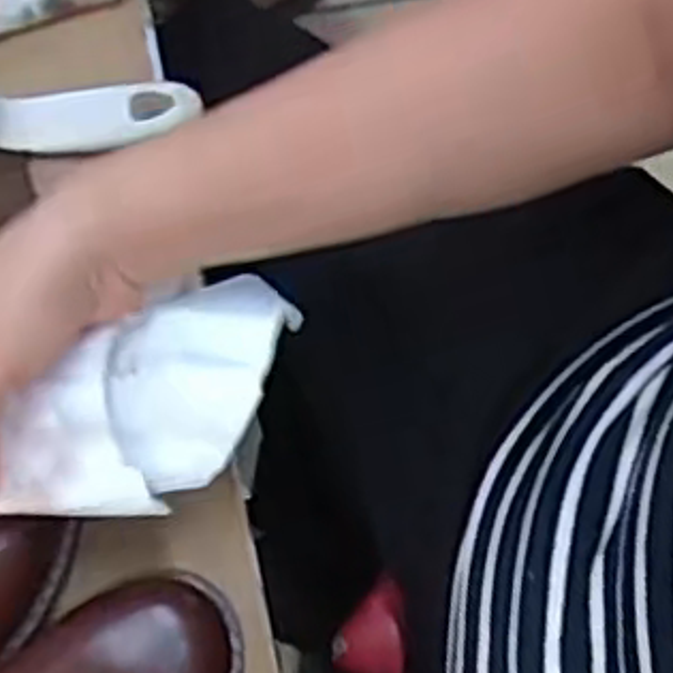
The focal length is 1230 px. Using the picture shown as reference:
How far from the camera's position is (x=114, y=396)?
0.457 m

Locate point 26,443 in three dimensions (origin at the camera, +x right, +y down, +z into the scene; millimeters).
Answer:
(-114, 39, 448)

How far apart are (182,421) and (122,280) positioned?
0.060 metres

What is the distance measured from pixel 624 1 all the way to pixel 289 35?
3.595 ft

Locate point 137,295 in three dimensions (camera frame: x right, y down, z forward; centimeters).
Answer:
(-7.5, -1.5, 45.7)

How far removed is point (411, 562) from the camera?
55.3 cm

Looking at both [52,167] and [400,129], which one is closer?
[400,129]

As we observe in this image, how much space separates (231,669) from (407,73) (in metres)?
0.245

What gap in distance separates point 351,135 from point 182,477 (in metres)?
0.145

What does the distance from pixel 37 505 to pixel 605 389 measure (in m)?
0.211

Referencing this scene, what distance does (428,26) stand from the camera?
436mm

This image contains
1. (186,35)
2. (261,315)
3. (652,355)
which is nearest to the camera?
(652,355)

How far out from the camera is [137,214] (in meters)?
0.433

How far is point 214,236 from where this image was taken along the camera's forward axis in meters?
0.449

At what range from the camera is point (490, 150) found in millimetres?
447

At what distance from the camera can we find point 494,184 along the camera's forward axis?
45.6 centimetres

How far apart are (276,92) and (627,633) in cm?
21.7

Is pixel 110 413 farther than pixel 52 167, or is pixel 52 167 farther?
pixel 52 167

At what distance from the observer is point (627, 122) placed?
43.8cm

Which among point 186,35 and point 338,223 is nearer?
point 338,223

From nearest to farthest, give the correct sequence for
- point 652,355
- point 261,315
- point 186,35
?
1. point 652,355
2. point 261,315
3. point 186,35

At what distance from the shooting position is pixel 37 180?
570 mm

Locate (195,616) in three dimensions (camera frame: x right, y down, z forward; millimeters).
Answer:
(-57, 112, 492)
